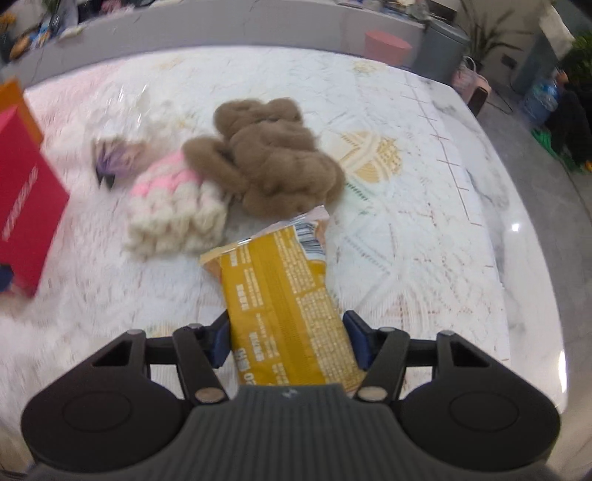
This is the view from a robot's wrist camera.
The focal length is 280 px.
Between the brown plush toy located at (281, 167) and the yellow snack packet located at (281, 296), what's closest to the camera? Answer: yellow snack packet
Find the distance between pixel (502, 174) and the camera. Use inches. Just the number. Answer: 11.7
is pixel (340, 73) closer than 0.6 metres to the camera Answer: yes
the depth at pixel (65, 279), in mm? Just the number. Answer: 170
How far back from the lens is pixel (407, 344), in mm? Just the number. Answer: 80
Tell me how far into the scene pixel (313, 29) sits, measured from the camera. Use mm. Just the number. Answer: 1140
